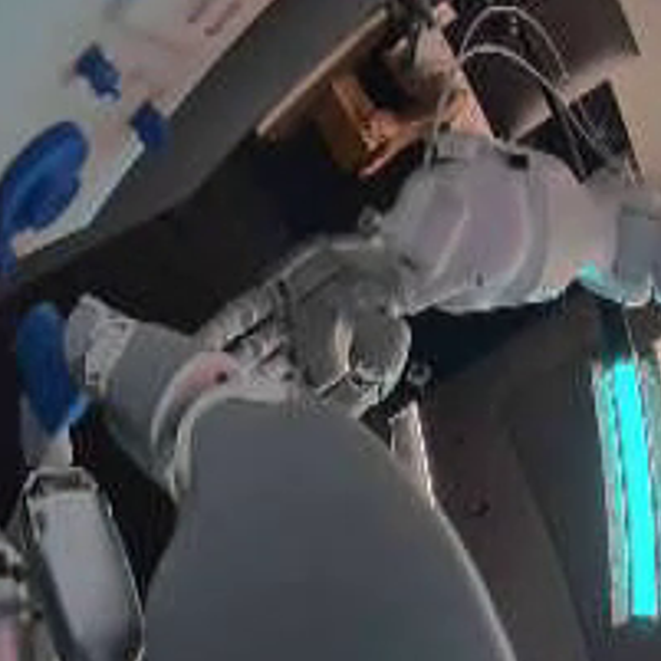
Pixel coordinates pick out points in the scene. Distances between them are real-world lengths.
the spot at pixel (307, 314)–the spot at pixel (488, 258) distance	131 mm
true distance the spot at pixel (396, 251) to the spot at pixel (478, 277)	58 mm
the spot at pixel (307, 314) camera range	339 mm
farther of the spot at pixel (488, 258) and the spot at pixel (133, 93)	the spot at pixel (488, 258)
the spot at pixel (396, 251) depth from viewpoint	301 mm
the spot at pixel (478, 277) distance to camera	308 mm
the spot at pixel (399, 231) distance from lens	294 mm
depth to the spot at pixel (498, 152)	318 mm
